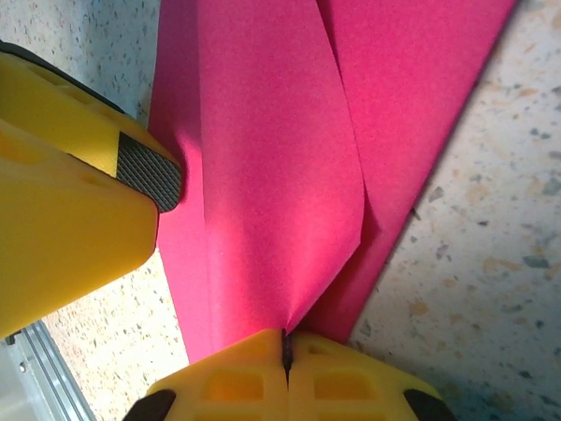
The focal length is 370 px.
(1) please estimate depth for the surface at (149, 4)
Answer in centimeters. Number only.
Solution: 11.4
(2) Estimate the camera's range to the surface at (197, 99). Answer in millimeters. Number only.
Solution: 103
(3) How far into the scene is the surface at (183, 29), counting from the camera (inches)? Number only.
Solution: 4.0
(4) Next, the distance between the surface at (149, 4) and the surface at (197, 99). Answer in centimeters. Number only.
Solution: 3.9
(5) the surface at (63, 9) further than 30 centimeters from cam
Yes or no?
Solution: No
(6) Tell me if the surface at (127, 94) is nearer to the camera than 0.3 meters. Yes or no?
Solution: Yes
